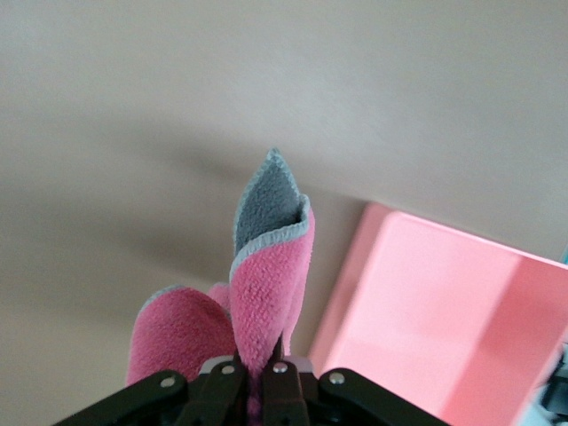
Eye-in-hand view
The nearer to the camera, of the point at (461, 354) and the point at (259, 251), is the point at (259, 251).
Taking depth into account, the point at (461, 354) and the point at (500, 254) are 156mm apart.
The real-world distance between the point at (259, 251) and the cloth @ (272, 293) is approximately 19mm.
Between the point at (500, 254) and the cloth @ (272, 293), the greater distance from the camera belongs to the point at (500, 254).
The photo places the point at (187, 73) at a depth of 388mm.
The distance between the lens and the point at (446, 294) is 463mm.
The z-distance from the camera to the point at (50, 266) is 440mm.
